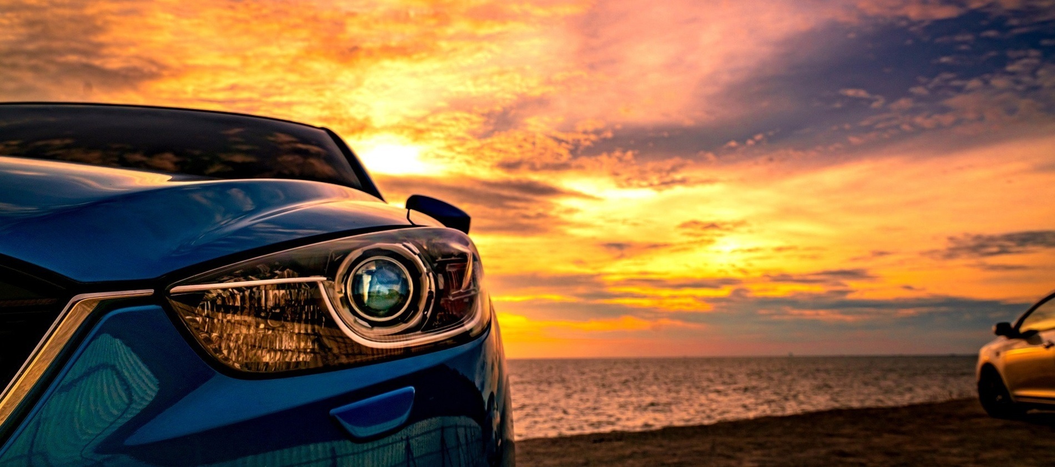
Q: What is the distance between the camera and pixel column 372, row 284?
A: I'd say 171 cm.
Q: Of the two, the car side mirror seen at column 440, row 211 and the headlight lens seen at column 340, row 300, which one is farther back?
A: That's the car side mirror.
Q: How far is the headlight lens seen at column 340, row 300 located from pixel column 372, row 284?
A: It comes to 6 cm.
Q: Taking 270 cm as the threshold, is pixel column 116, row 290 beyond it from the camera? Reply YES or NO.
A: NO
